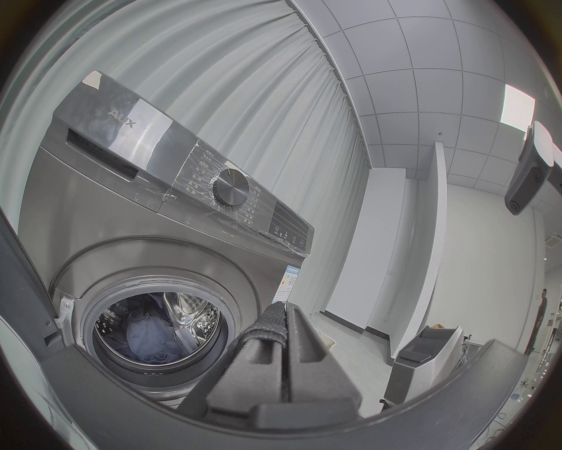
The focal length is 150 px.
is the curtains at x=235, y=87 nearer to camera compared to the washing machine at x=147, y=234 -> nope
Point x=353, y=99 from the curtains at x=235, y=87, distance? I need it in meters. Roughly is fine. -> I get 1.9 m.
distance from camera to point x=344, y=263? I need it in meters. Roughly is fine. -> Around 2.4 m.
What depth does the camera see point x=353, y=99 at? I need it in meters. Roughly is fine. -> Looks like 1.6 m.
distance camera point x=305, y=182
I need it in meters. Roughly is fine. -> Approximately 1.3 m.
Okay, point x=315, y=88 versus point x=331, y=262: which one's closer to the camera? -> Point x=315, y=88 is nearer the lens.
